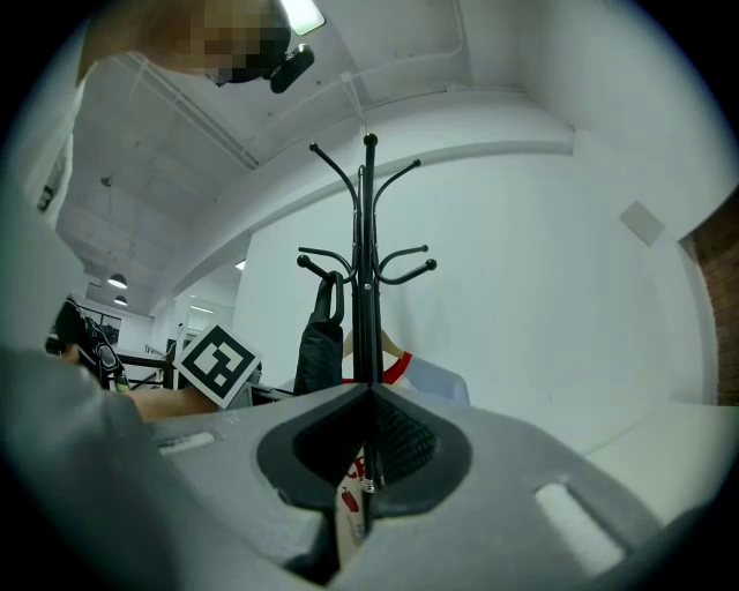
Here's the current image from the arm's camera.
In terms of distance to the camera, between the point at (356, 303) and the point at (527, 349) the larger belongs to the point at (527, 349).
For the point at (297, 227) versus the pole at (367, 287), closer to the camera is the pole at (367, 287).
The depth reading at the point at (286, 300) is 34.1 inches.
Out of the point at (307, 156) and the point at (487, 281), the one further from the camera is the point at (307, 156).
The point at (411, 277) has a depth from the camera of 12.7 inches.
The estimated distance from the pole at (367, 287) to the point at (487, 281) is 19.0 inches.
